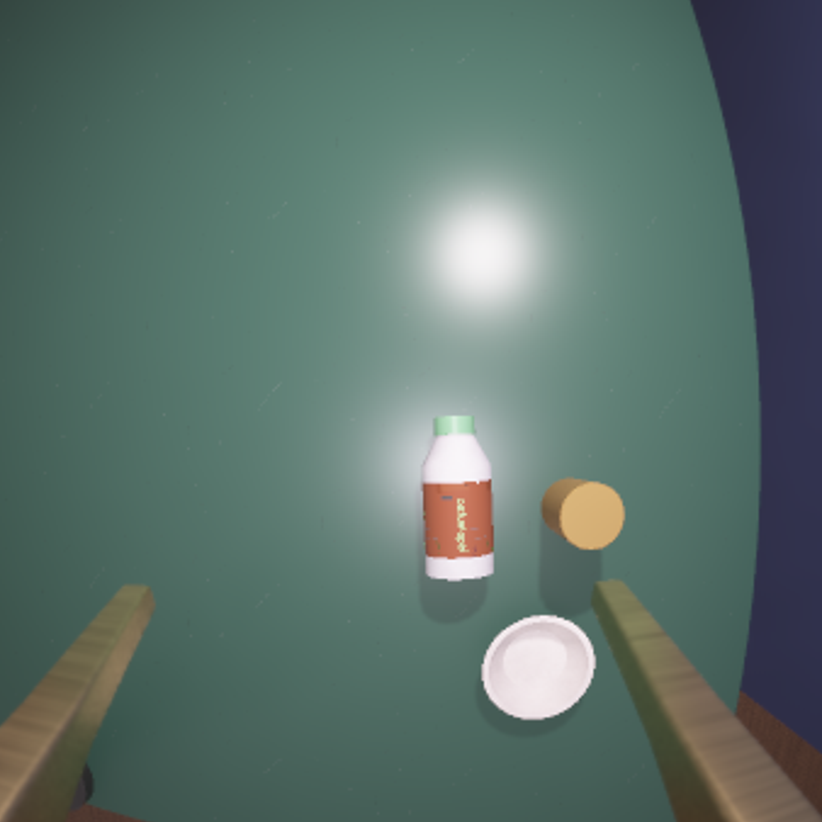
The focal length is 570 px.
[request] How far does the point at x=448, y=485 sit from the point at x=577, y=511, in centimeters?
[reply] 9.0
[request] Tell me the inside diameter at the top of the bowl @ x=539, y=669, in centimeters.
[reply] 7.8
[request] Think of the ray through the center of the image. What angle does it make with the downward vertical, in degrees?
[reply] 5
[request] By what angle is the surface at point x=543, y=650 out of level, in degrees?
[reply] 0
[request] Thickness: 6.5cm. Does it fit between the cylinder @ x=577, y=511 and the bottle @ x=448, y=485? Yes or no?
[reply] no
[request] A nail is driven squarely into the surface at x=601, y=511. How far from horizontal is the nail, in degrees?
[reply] 90
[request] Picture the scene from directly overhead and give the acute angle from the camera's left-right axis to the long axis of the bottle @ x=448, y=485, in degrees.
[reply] 87
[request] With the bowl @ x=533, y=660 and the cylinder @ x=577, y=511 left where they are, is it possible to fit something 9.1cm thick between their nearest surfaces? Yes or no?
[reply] no
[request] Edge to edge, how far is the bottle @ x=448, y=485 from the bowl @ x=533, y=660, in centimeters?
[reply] 4.5
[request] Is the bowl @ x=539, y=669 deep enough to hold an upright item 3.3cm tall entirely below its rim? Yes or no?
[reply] no
